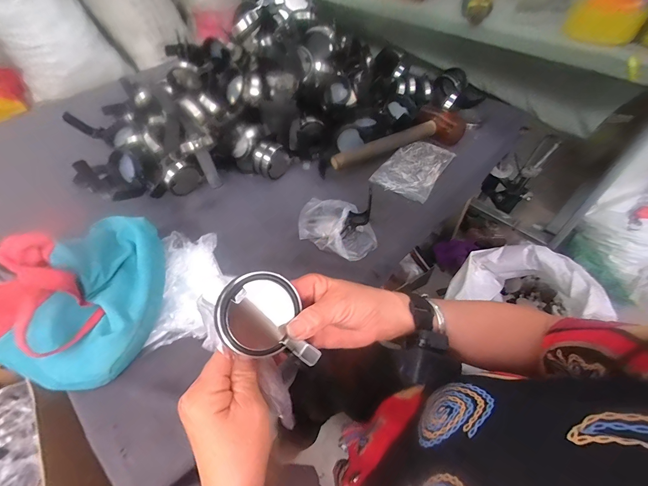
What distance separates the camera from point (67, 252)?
1.132 ft

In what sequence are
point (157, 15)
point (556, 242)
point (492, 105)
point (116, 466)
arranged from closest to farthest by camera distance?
point (116, 466)
point (492, 105)
point (556, 242)
point (157, 15)

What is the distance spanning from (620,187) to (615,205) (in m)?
0.108

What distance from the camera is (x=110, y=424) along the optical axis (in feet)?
1.159

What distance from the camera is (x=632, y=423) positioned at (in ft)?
0.550

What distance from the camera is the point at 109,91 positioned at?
74.9cm

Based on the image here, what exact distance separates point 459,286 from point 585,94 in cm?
45.6

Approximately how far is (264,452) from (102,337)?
245 millimetres

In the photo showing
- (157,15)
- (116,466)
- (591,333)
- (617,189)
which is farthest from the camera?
(157,15)

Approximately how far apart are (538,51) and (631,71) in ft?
0.611

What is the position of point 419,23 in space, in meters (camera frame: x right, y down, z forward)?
(0.220, -0.505, 0.700)

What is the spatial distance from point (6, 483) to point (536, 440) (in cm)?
100.0

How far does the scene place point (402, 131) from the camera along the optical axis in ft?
2.048

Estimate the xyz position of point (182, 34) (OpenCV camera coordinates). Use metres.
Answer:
(-0.867, -1.274, 1.859)

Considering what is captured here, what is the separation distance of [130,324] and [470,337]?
37.7 centimetres

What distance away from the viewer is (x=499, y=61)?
24.04 inches

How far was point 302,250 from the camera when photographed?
480 millimetres

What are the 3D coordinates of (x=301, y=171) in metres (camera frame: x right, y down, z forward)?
(-0.045, -0.145, 0.617)

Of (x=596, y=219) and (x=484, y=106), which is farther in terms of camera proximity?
(x=596, y=219)

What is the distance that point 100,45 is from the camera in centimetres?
175.3

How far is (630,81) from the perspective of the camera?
1.655ft

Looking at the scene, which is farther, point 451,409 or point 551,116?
point 551,116

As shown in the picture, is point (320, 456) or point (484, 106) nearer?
point (320, 456)
